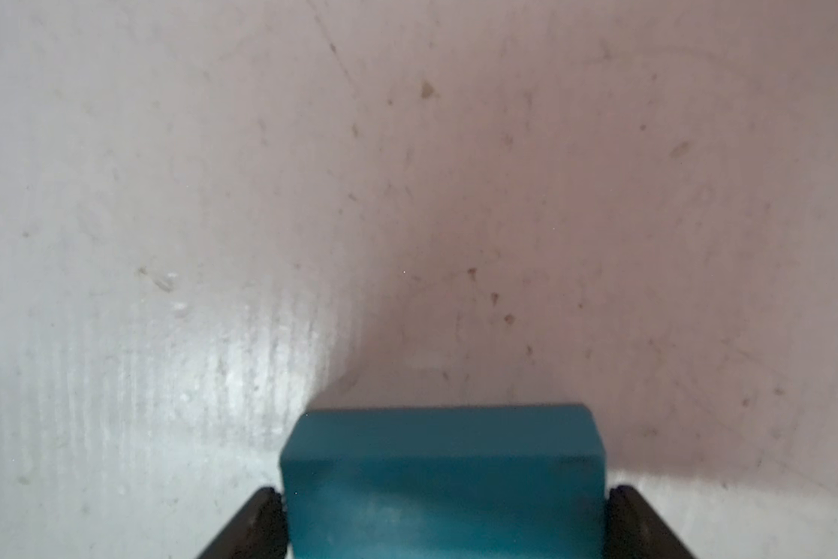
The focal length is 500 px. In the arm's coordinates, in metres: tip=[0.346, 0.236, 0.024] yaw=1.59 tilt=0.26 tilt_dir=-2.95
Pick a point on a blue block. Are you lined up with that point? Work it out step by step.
Blue block: pixel (432, 500)
Where the gripper would land: (456, 514)
Gap right in the picture ≈ -0.004 m
Gap up in the picture ≈ 0.005 m
Picture right, in the arm's axes = (cos(yaw), sin(yaw)) = (cos(1.59), sin(1.59)) = (-0.019, 1.000)
Picture up, in the arm's axes = (-sin(yaw), cos(yaw)) = (-1.000, -0.019)
Move = gap right · picture right + gap up · picture up = -0.004 · (-0.019, 1.000) + 0.005 · (-1.000, -0.019) = (-0.005, -0.004) m
New position = tip + move = (0.346, 0.236) + (-0.005, -0.004) = (0.341, 0.232) m
Length of the move = √((-0.005)² + (-0.004)²) = 0.006 m
Lined up (within 0.02 m)? 0.006 < 0.02, so yes
